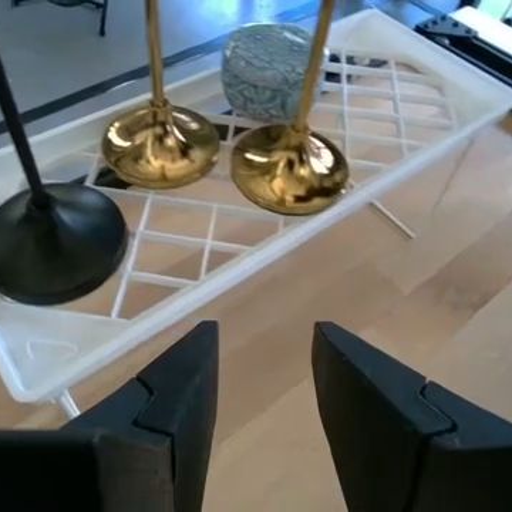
I need the approach-axis distance from the fingertips to the gold holders @ (x=289, y=162). (in centimeters) A rough figure will do. Don't use digits.
Fifteen centimetres
To aim at the grey-blue disc @ (x=266, y=70), where should the TCP go, across and up or down in centimeters? A rough figure will do. Don't use digits.
One centimetre to the right and seven centimetres up
For this image, determine the depth of the grey-blue disc @ (x=266, y=70). (in centimeters) A rough figure will do. Don't use digits.
Twenty-five centimetres
Please say if the gold holders @ (x=289, y=162) is on the left or right of the tool.
Right
